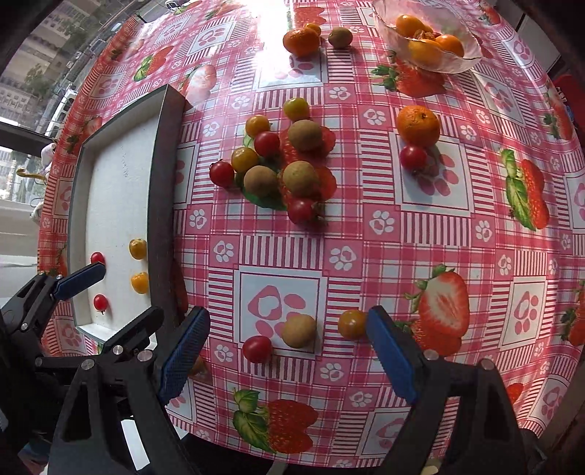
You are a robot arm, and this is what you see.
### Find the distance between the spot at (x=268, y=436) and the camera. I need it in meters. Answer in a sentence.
Seen from the camera, the spot at (x=268, y=436) lies at a depth of 0.168 m.

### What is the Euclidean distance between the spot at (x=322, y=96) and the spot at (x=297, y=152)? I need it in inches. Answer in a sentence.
Going straight from the spot at (x=322, y=96) to the spot at (x=297, y=152) covers 2.5 in.

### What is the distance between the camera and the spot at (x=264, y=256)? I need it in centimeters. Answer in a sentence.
From where the picture was taken, the spot at (x=264, y=256) is about 17.5 cm away.

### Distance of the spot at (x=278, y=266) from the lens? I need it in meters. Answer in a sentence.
Relative to the camera, the spot at (x=278, y=266) sits at a depth of 0.173 m.

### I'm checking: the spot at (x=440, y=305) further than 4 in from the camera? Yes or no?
yes

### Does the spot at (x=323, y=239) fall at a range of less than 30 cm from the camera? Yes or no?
yes

